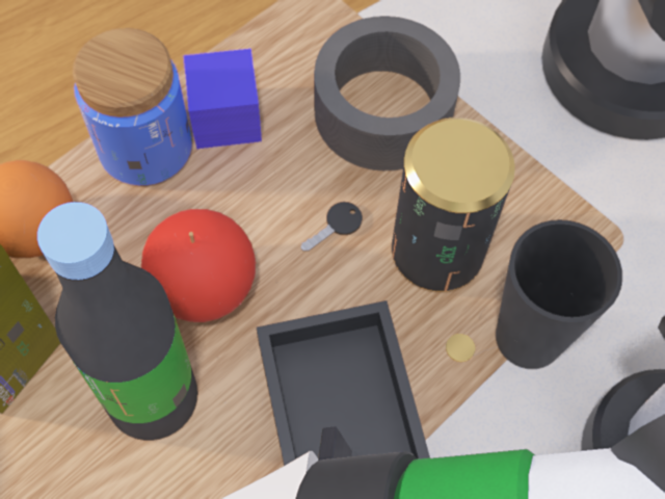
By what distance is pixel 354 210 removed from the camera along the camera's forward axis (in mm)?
689

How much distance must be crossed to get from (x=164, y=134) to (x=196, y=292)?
120 millimetres

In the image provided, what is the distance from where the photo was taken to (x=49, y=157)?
1.583 meters

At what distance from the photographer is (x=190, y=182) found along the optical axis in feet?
2.298

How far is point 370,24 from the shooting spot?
2.322 feet

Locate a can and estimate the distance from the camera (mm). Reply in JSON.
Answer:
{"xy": [450, 202], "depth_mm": 557}

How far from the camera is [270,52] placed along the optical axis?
755 millimetres

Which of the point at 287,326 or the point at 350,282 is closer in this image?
the point at 287,326

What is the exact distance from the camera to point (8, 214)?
617mm

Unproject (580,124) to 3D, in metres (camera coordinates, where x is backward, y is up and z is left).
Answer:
(-0.730, 0.095, -0.189)

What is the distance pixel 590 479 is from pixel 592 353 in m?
0.384

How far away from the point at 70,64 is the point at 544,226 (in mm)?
1282

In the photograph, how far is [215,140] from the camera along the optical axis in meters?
0.707

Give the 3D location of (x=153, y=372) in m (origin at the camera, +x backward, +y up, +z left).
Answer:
(-0.518, -0.067, 0.097)

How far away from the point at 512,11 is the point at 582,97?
0.114 meters

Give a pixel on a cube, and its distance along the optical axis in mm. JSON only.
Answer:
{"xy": [222, 98], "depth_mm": 675}

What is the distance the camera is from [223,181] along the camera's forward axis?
70.1 centimetres

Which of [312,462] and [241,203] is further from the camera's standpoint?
[241,203]

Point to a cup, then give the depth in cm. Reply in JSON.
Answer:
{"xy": [558, 285], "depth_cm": 62.2}
